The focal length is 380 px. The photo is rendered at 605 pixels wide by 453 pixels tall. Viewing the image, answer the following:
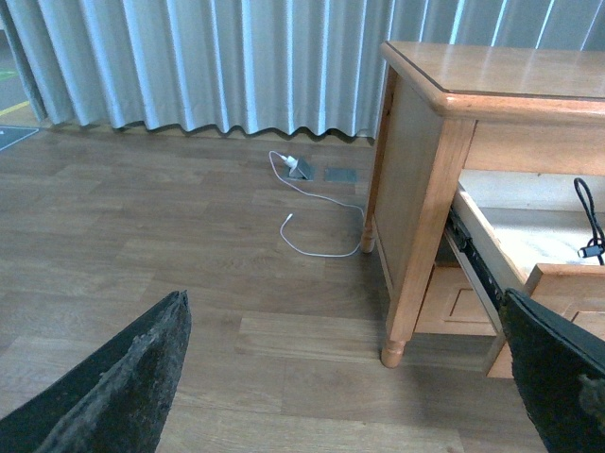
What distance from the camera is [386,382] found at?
688 millimetres

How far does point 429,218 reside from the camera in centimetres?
49.8

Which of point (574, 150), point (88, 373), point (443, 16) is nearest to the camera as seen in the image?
point (88, 373)

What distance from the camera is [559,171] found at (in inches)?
18.11

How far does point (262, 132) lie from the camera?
68.88 inches

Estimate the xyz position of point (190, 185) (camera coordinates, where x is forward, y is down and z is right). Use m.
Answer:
(1.304, -0.161, -0.387)

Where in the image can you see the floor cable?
(327, 255)

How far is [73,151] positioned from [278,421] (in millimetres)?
1400

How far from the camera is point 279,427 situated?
24.23 inches

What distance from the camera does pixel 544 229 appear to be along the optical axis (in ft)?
1.820

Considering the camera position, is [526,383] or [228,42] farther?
[228,42]

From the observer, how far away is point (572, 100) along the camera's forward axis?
0.405m

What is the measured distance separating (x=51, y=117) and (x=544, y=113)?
6.233 feet

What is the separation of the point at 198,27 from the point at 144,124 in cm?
52.4

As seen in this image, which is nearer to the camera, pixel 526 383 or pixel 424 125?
pixel 526 383

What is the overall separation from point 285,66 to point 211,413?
1.323 m

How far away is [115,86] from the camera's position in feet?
5.222

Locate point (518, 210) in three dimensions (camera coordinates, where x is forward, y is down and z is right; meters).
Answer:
(0.596, -0.034, 0.344)
